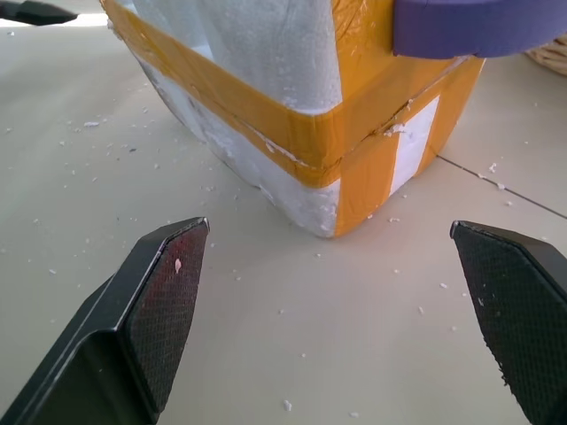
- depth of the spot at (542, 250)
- 0.072 metres.
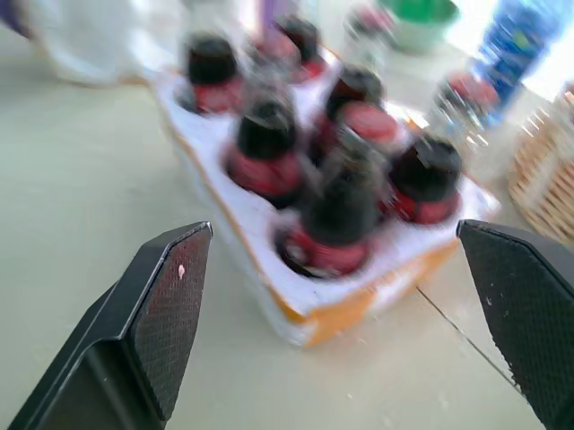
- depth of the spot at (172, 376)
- 0.071 metres.
